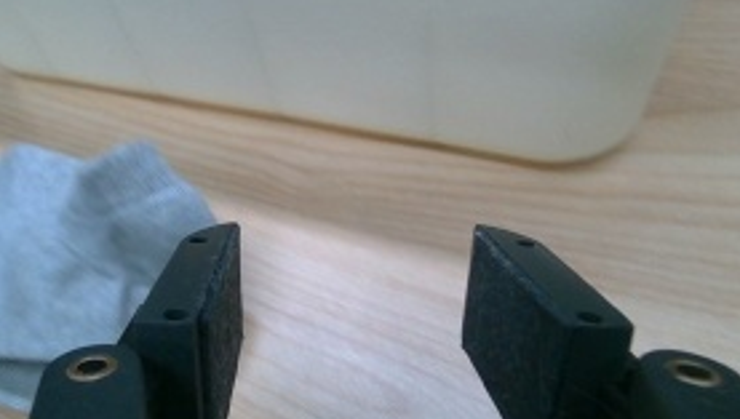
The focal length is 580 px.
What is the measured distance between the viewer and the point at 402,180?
0.610 feet

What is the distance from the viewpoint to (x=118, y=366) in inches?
2.55

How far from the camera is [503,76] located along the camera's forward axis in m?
0.161

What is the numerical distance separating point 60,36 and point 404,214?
15.7 centimetres

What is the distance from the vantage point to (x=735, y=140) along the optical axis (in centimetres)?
18.3

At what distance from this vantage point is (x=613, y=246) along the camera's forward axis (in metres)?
0.160

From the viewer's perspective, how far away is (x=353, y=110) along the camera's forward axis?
0.192 m

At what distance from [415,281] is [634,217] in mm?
62

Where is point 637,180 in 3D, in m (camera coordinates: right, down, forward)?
(0.076, -0.008, 0.176)

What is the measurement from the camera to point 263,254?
17.0 centimetres

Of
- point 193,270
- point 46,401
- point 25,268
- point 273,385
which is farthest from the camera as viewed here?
point 25,268

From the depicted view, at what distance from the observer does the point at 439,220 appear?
0.566ft

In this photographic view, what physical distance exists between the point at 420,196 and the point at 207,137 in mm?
85

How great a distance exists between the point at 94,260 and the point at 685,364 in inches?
5.89

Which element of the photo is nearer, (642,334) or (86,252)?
(642,334)

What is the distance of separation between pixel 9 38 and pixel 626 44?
23.6cm

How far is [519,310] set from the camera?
8.2 cm

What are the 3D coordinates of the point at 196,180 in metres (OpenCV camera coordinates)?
(-0.060, -0.010, 0.197)

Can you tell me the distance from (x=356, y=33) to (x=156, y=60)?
0.283 feet

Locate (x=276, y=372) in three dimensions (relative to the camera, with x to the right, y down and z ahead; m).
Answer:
(-0.024, 0.041, 0.143)

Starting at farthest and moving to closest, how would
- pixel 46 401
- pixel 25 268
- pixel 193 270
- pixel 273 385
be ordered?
pixel 25 268
pixel 273 385
pixel 193 270
pixel 46 401

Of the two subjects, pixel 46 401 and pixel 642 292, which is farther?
pixel 642 292
